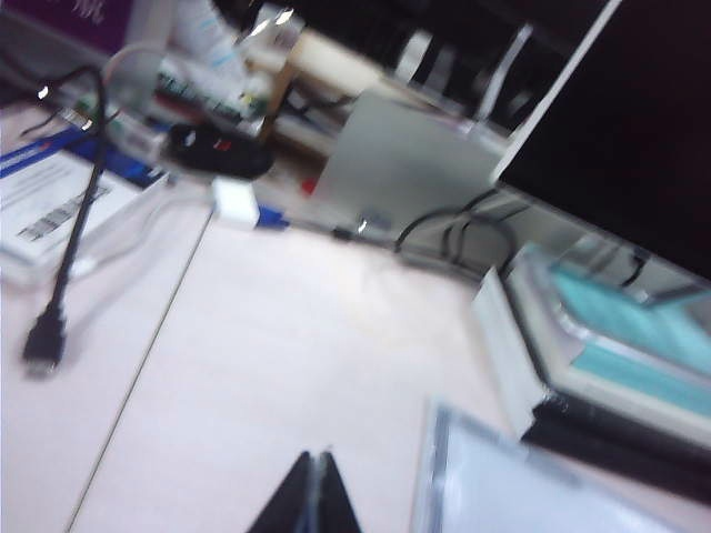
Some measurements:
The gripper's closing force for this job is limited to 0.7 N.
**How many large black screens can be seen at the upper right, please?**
There is one large black screen at the upper right.

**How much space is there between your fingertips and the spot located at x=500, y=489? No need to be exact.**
About 35 cm.

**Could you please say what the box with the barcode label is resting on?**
The box with the barcode label is resting on the desk.

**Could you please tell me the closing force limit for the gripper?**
0.7 N

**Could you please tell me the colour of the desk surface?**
Pale pinkish white

